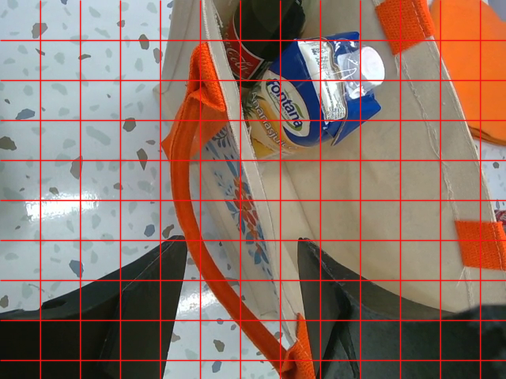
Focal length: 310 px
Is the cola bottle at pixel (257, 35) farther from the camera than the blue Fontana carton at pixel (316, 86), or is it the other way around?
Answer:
the cola bottle
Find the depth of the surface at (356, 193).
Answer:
341 mm
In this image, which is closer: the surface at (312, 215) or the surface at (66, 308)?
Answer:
the surface at (66, 308)
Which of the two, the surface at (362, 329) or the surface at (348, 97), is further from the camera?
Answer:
the surface at (348, 97)
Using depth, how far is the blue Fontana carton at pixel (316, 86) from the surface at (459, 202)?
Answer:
148 mm
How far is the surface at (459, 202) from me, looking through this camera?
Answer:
243 mm
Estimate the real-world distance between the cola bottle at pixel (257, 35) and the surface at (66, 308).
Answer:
239 mm
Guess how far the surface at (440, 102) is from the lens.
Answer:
228 mm
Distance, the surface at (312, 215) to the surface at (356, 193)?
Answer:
100 mm
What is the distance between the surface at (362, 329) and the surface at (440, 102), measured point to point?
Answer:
223 mm
